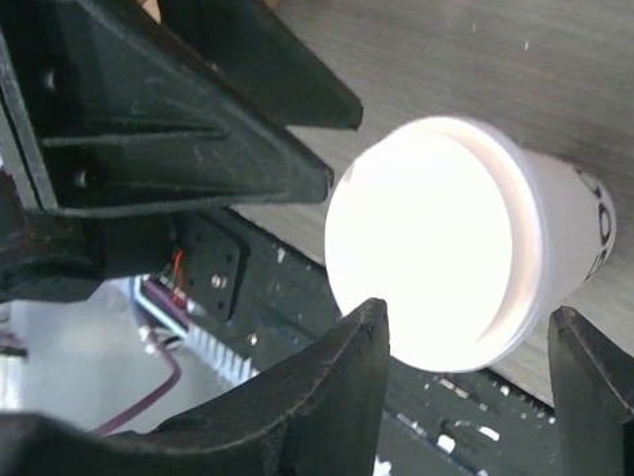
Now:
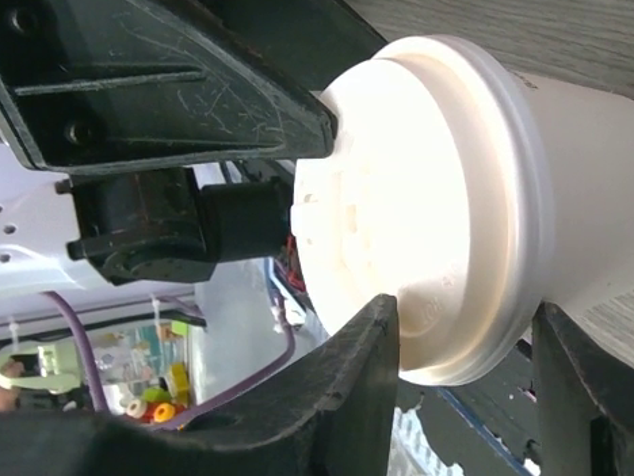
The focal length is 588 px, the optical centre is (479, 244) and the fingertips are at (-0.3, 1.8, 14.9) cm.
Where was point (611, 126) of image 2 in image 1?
[562, 183]
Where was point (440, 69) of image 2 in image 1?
[479, 148]
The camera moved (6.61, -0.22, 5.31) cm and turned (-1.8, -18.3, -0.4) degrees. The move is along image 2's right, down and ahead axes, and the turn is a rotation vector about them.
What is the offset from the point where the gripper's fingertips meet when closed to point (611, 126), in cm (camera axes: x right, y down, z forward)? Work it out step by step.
Same point in image 1: (562, 183)
Lens distortion: small
With the camera's turn undone = (562, 183) rotated by (1.8, 18.3, 0.4) degrees = (771, 158)
Disparity in x = 771 - 611 = 160 px
Pixels from centre = 771 - 479 = 292 px
Depth = (focal length × move right - pixels from centre × move ahead) / disparity = (588 × 6.61 - 292 × 5.31) / 160 = (3886.68 - 1550.52) / 160 = 2336.16 / 160 = 14.6 cm
Right of the camera = (x - centre x) × depth / focal length = (611 - 479) × 14.6 / 588 = 3.3 cm
Down from the camera = (y - centre y) × depth / focal length = (126 - 244) × 14.6 / 588 = -2.9 cm
Offset = (right, down, depth) - fingertips = (3.3, -2.9, 14.6) - (-0.3, 1.8, 14.9) = (3.6, -4.7, -0.3) cm
If I closed now, would that point be between the fingertips? no
